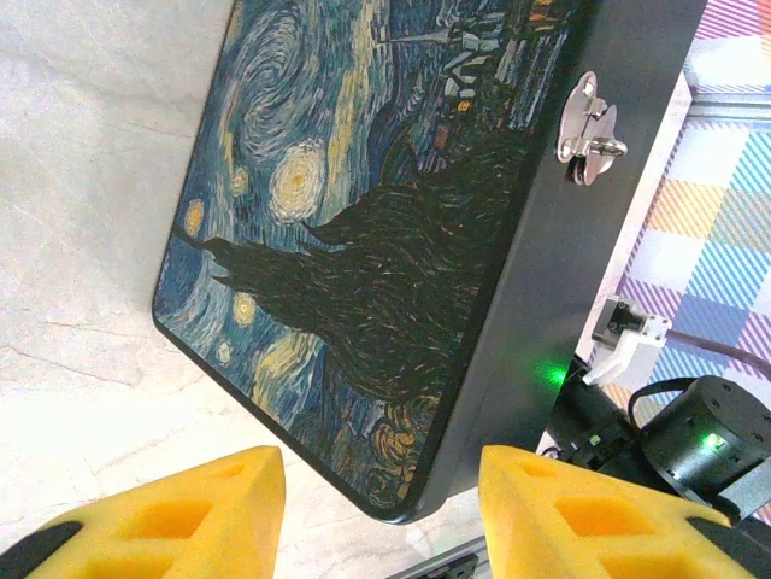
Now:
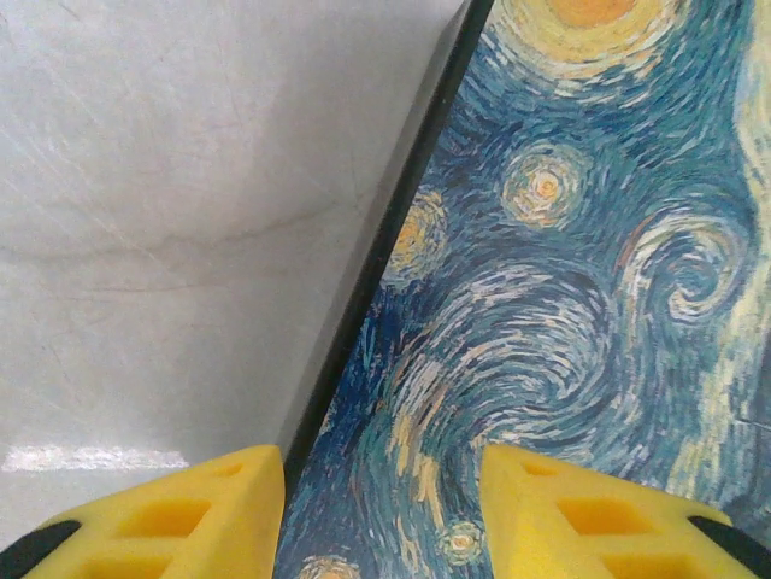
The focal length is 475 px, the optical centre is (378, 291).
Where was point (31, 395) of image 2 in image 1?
[77, 197]
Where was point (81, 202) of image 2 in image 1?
[133, 55]
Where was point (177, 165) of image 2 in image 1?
[200, 45]
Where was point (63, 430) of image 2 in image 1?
[95, 230]
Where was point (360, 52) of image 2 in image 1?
out of view
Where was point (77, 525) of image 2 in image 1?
on the gripper
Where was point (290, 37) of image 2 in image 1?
out of view
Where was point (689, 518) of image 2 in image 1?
on the gripper
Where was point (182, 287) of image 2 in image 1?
[191, 137]
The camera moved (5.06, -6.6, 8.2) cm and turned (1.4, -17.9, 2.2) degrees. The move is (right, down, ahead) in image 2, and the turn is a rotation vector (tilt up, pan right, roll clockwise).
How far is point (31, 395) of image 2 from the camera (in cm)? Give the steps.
Match in image 1: (77, 197)
Lens distortion: small
With the camera's turn undone = (77, 197) rotated by (-1.4, 17.9, -2.2) degrees = (254, 228)
Disparity in x = 254 - 31 = 223 px
Pixels from centre = 254 - 378 = -124 px
Depth = (focal length * move right - pixels from centre * move ahead) / disparity = (475 * 5.06 - (-124) * 8.2) / 223 = (2403.5 - (-1016.8)) / 223 = 3420.3 / 223 = 15.3 cm
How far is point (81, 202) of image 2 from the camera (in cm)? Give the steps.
Match in image 1: (133, 55)
Lens distortion: small
With the camera's turn undone = (133, 55) rotated by (-1.4, 17.9, -2.2) degrees = (294, 98)
Disparity in x = 294 - 81 = 213 px
Pixels from centre = 294 - 378 = -84 px
Depth = (focal length * move right - pixels from centre * move ahead) / disparity = (475 * 5.06 - (-84) * 8.2) / 213 = (2403.5 - (-688.8)) / 213 = 3092.3 / 213 = 14.5 cm
